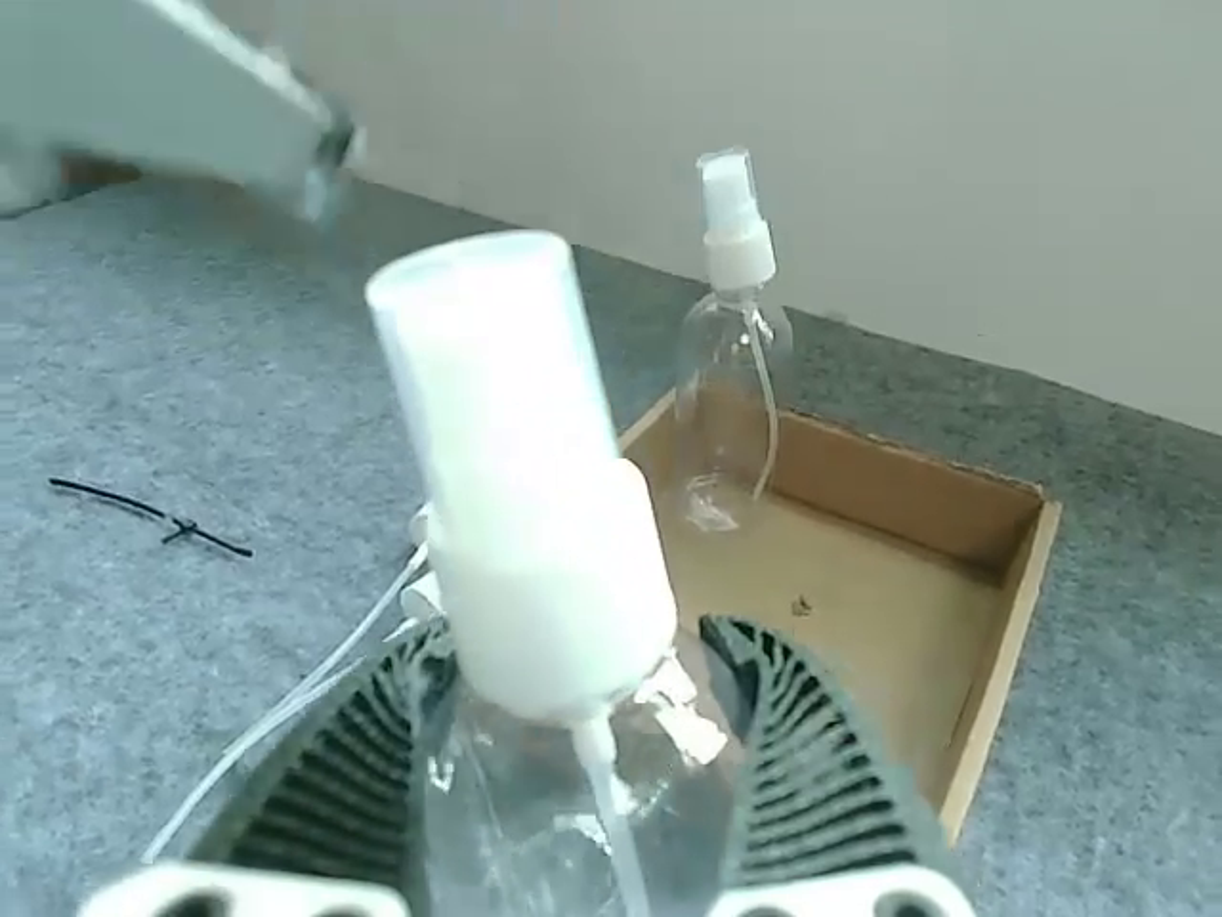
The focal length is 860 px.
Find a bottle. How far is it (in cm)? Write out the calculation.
Location: (736, 339)
Opposite edges: (680, 340), (791, 340)
Size in pixels = 791 - 680 = 111 px
Physical size: about 4.0 cm
Depth = focal length * physical size / size in pixels = 860 * 4.0 / 111 = 31.0 cm
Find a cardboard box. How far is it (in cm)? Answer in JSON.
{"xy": [898, 558], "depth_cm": 34.1}
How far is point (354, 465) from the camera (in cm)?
38.3
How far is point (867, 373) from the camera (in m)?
0.452
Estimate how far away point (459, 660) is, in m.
0.101
